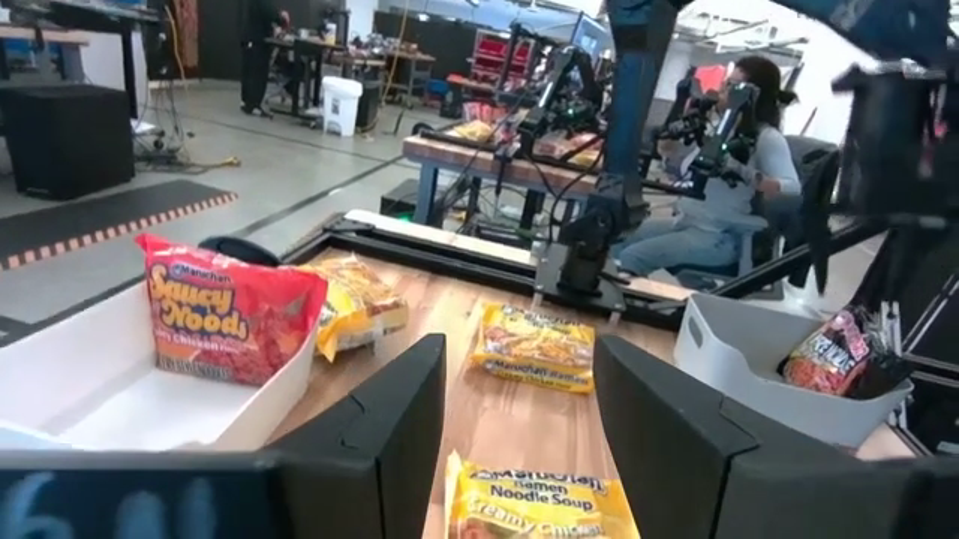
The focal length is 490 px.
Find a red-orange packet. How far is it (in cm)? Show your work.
Location: (234, 309)
Edges: (149, 300), (307, 337)
Apparent span = sqrt((307 - 149)^2 + (337 - 300)^2) = 162 px
Real span: about 12.5 cm
Distance from the camera = focal length * real span / apparent span = 490 * 12.5 / 162 = 37.8 cm
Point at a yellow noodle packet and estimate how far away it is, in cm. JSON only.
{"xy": [364, 307], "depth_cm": 45.2}
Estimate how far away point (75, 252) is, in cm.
229.0
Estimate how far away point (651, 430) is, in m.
0.079
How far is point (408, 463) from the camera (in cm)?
7.0
